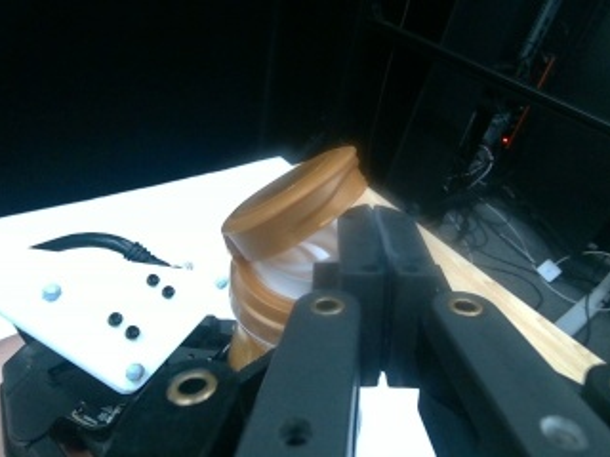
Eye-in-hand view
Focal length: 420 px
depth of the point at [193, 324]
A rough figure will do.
15 centimetres
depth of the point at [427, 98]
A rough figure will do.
136 centimetres
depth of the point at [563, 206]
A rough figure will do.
159 centimetres
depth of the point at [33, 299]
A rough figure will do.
13 centimetres
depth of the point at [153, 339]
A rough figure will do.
14 centimetres
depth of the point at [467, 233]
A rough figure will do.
176 centimetres
